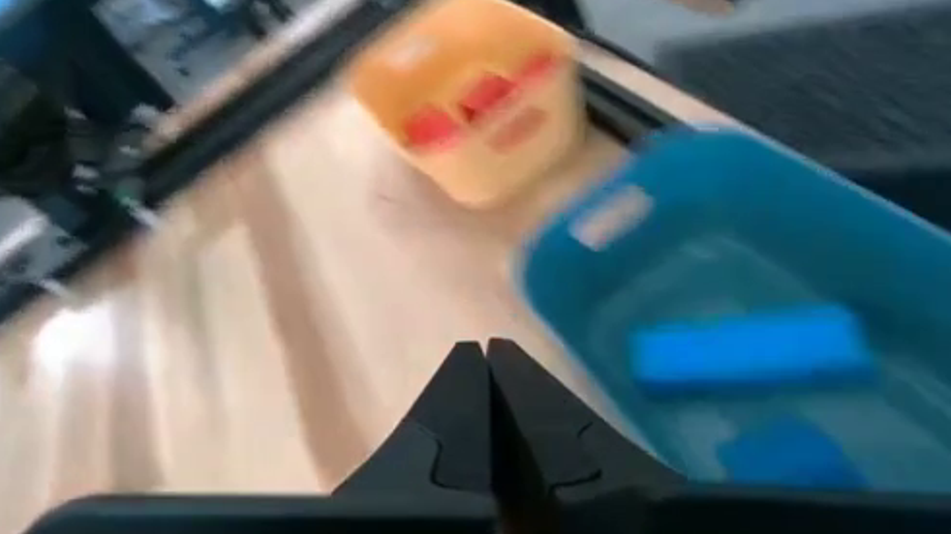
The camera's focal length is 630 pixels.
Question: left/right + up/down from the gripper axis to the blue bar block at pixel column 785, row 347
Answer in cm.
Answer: right 12.1, down 5.1

